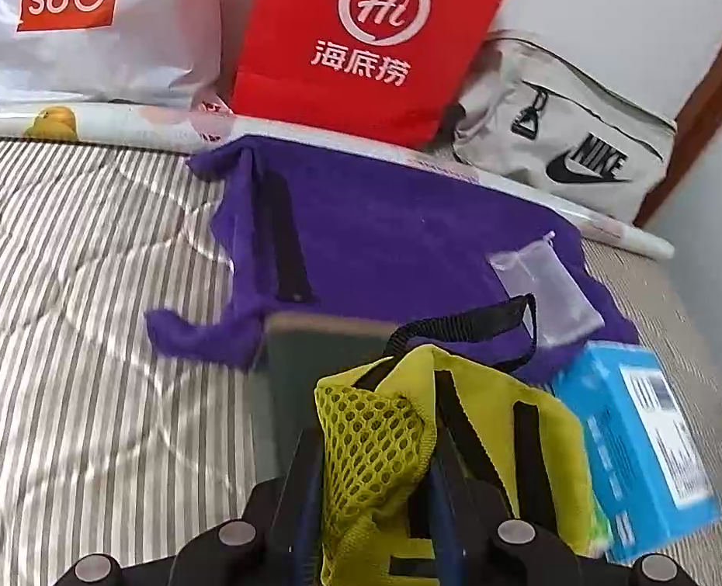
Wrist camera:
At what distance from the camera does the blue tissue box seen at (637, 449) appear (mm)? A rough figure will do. About 264 mm.
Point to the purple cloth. (397, 240)
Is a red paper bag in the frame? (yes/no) Yes.
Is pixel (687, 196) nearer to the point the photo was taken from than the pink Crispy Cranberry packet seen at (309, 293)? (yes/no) I can't tell, because I don't see any pink Crispy Cranberry packet.
